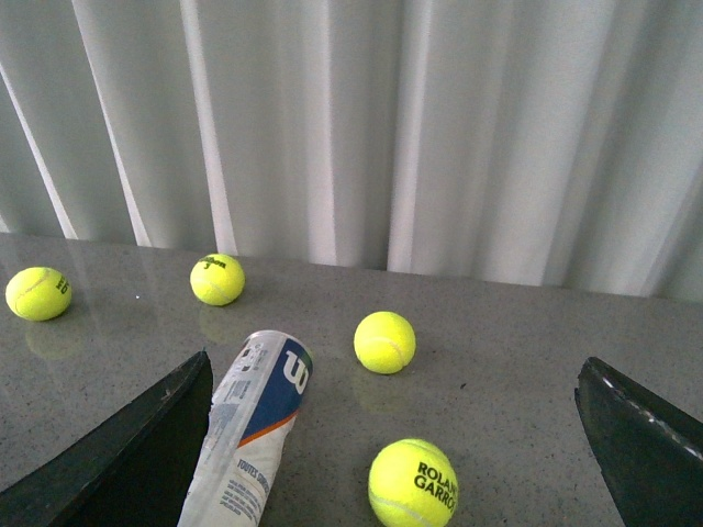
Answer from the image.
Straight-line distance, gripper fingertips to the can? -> approx. 27.5 centimeters
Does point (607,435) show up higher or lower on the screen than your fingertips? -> lower
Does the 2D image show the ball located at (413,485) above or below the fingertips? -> below
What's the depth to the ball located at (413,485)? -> approx. 31.7 centimeters
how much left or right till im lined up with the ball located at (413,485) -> right 3.6 centimeters
